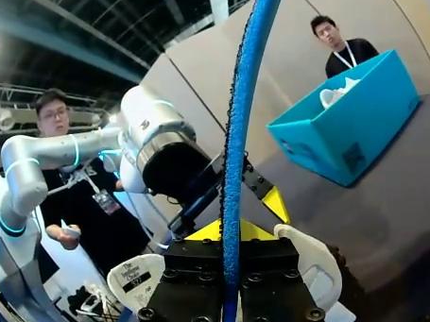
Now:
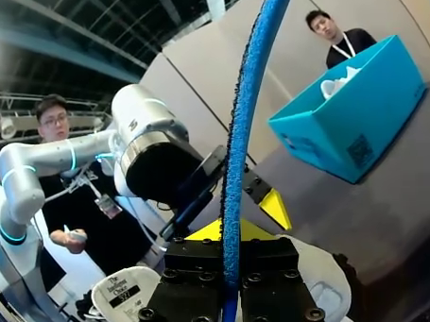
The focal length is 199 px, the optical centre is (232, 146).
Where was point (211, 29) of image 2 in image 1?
[214, 32]
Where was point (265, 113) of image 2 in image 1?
[264, 119]
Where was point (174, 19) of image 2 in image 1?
[177, 19]
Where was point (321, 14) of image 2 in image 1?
[327, 21]
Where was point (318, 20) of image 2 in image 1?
[324, 26]
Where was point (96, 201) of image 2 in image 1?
[94, 197]
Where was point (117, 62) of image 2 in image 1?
[118, 60]
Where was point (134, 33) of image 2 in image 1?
[137, 31]
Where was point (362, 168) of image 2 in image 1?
[355, 173]
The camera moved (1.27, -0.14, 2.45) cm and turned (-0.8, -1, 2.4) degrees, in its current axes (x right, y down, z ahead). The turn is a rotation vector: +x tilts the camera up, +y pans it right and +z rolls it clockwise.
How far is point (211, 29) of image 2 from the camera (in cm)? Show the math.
Match in image 1: (214, 32)
Lens distortion: too large to triangulate
Depth by eye ≈ 162.4 cm
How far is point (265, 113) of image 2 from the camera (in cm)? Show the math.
Match in image 1: (264, 119)
Lens distortion: small
Without the rotation = (264, 119) rotated by (0.8, 1, -2.4) degrees = (266, 115)
Shift in y = 115 - 113 = 2 px, too small to triangulate
Depth by eye ≈ 168.6 cm
